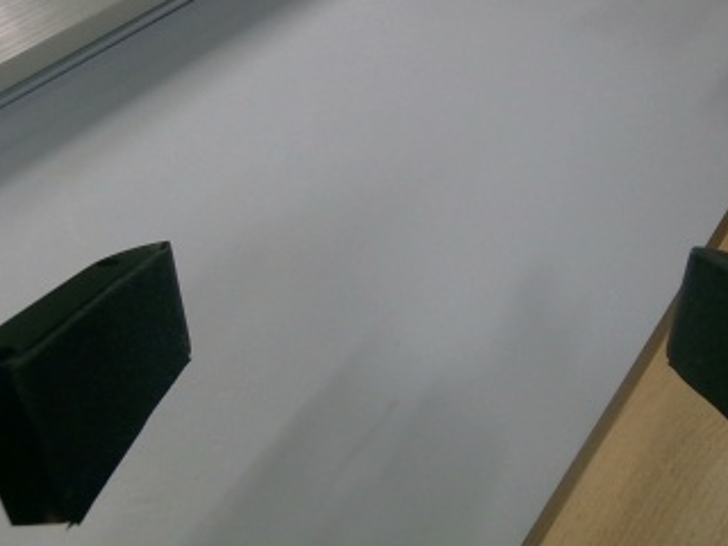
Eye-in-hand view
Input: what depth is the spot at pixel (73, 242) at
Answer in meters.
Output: 0.17 m
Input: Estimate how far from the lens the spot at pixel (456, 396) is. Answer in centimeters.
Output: 14 cm
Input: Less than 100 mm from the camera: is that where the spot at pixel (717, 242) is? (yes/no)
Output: no
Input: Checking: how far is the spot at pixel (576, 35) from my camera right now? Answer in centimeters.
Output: 22 cm
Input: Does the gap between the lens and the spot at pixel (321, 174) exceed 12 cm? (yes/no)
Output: yes
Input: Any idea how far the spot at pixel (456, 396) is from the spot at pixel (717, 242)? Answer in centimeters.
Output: 12 cm
